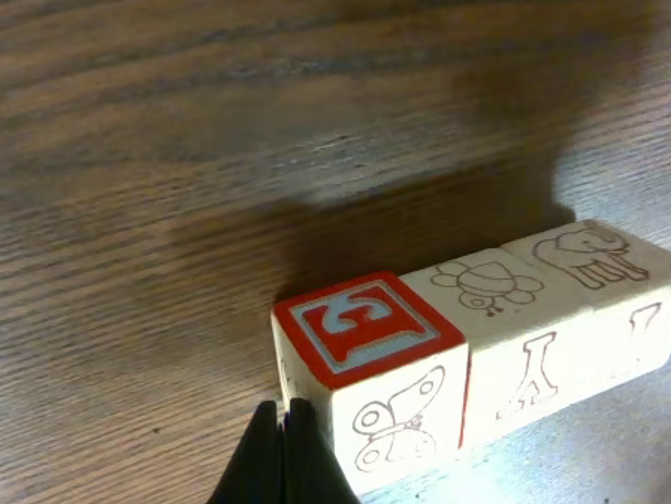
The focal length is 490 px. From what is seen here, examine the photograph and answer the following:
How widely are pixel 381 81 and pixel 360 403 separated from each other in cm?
6.3

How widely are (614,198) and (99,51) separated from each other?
0.138 m

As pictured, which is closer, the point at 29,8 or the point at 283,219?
the point at 29,8

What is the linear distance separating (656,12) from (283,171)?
102 millimetres

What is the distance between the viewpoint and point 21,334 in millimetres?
86

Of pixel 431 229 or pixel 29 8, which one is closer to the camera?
pixel 29 8

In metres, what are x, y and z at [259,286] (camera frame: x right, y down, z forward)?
(-0.017, 0.007, 0.104)

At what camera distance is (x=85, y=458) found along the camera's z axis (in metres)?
0.102

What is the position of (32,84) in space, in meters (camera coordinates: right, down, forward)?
(-0.048, -0.027, 0.072)

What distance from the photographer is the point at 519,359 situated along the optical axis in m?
0.101

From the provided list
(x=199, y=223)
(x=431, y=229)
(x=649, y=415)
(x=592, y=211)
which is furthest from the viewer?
(x=649, y=415)

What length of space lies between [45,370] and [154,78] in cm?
6.0

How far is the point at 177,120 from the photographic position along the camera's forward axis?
0.084m

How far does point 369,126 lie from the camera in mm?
102

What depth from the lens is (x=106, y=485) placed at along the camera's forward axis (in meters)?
0.107

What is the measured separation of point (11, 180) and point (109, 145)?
0.017 metres

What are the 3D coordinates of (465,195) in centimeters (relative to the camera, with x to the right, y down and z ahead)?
(3.1, -1.4, 12.0)

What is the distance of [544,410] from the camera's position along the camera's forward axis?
11.4 centimetres

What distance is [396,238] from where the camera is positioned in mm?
116

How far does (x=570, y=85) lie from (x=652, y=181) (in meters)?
0.050

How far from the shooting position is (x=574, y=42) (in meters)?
0.117

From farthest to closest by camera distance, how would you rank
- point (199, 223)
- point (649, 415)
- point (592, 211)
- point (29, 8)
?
point (649, 415) > point (592, 211) > point (199, 223) > point (29, 8)
